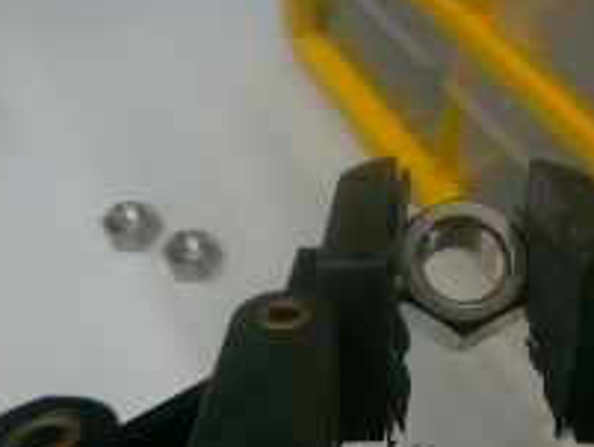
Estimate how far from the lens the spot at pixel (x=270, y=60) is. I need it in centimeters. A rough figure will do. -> About 39 centimeters.
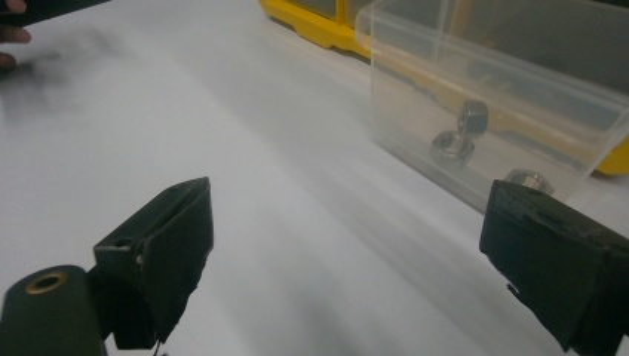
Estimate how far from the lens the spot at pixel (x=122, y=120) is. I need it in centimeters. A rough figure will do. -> About 29 centimeters.
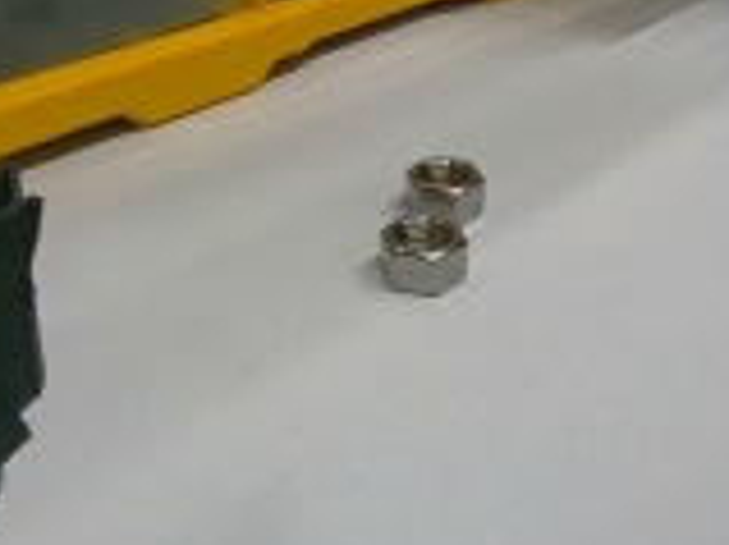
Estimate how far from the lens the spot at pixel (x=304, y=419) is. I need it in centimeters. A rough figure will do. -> About 22 centimeters.
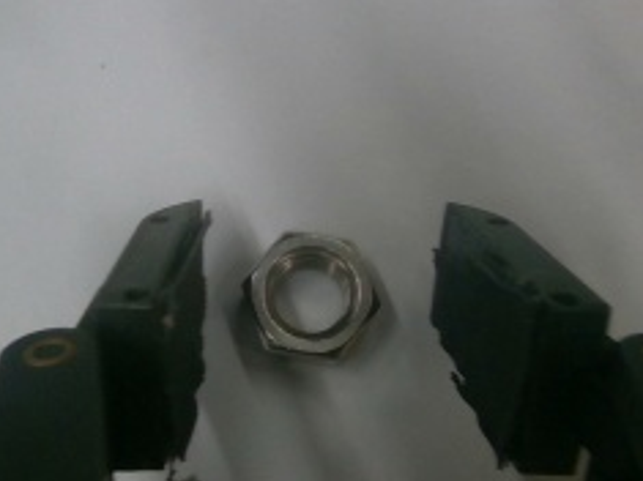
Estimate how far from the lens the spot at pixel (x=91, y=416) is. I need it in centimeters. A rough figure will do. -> About 5 centimeters.
